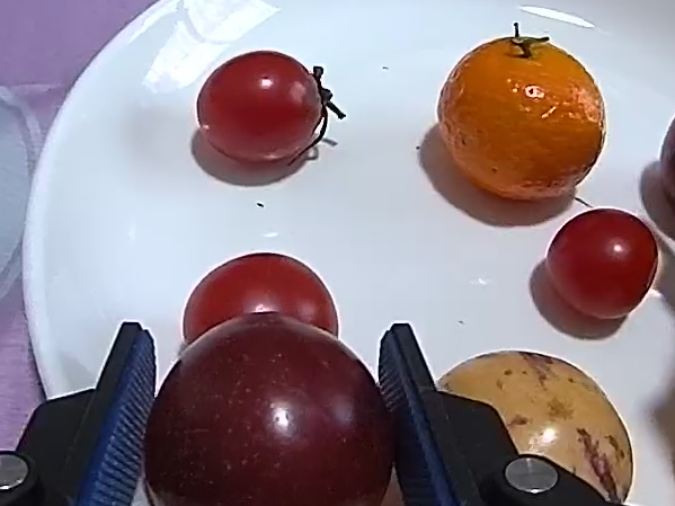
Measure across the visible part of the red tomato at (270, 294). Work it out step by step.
Real size: about 2.9 cm
Edges: (188, 299), (329, 292)
Apparent size = sqrt((329 - 188)^2 + (299 - 292)^2) = 141 px
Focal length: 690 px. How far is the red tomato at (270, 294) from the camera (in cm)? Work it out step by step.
Distance = focal length * real size / apparent size = 690 * 2.9 / 141 = 14.2 cm
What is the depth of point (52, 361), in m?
0.12
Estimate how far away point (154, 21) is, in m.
0.20
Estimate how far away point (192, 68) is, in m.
0.21
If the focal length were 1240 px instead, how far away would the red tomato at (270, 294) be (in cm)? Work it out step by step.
Distance = focal length * real size / apparent size = 1240 * 2.9 / 141 = 25.5 cm
